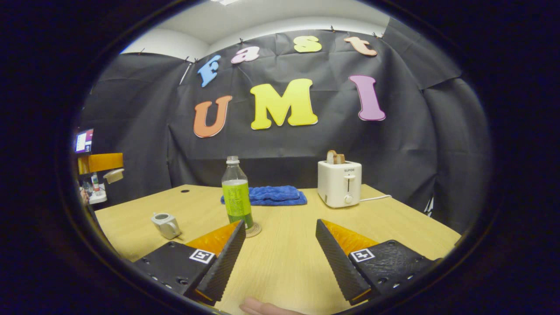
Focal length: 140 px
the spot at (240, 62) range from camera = 79 centimeters
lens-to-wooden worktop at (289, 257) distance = 21 centimeters
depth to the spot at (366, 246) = 7 centimeters
